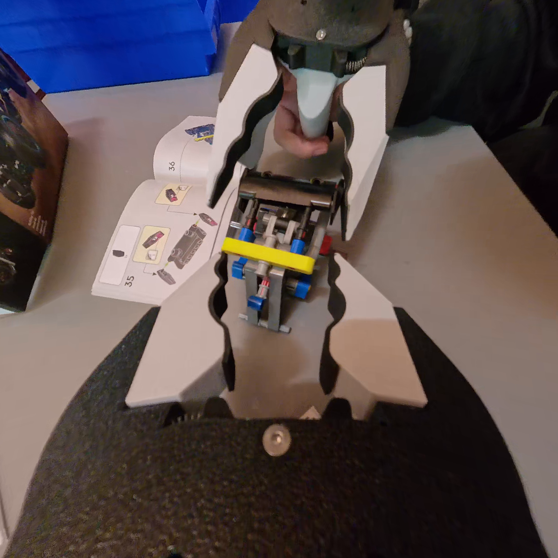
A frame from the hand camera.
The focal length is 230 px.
sensor-to-spot at 542,71 distance	23 centimetres.
the spot at 320,106 camera depth	17 centimetres.
greater camera distance (the spot at 376,386, the spot at 419,160)	The spot at 419,160.
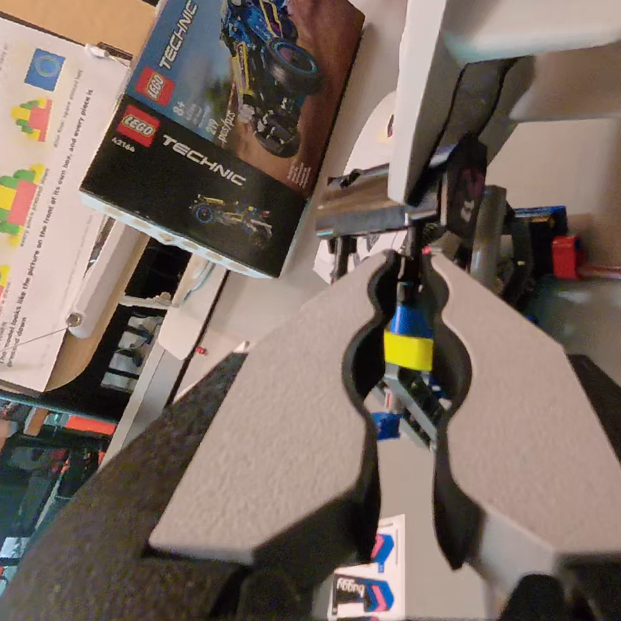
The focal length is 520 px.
sensor-to-spot at 103,272 distance	45 centimetres.
the spot at 610,190 camera depth	17 centimetres.
greater camera distance (the spot at 572,162, the spot at 434,215)	The spot at 572,162.
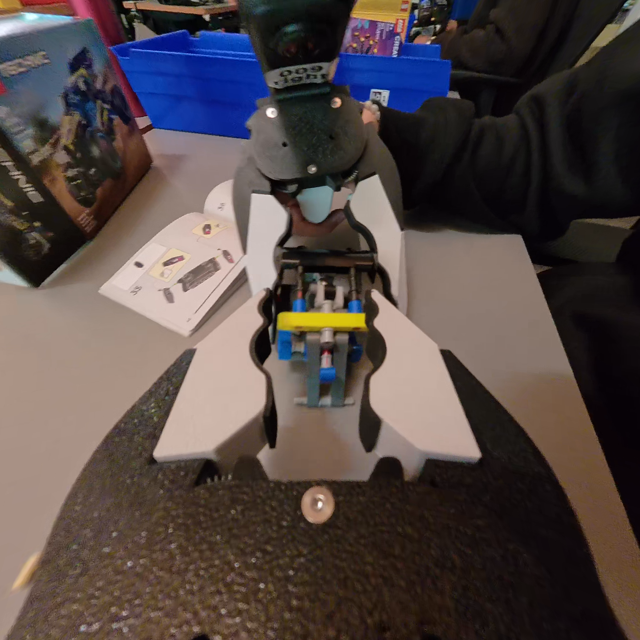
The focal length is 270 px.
sensor-to-spot at 370,74 distance	59 centimetres.
the spot at 260,325 camera depth	10 centimetres.
greater camera distance (the spot at 249,14, the spot at 236,203)	The spot at 236,203.
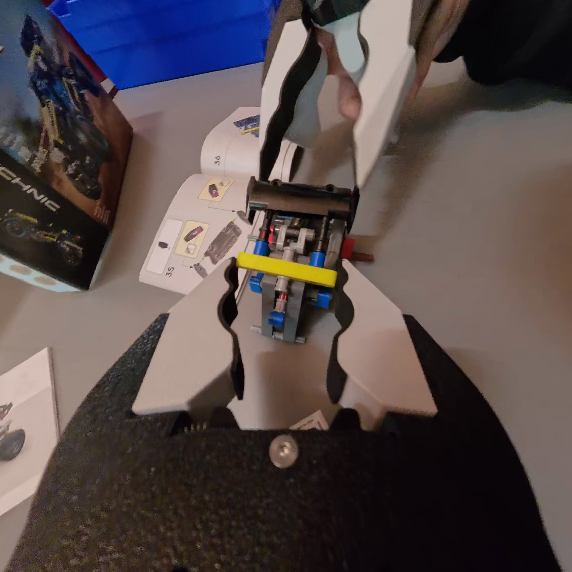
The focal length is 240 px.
sensor-to-spot at 41,433 distance	18 centimetres.
the spot at 168,54 camera depth	36 centimetres.
greater camera distance (the spot at 253,393, the spot at 54,255)	The spot at 54,255.
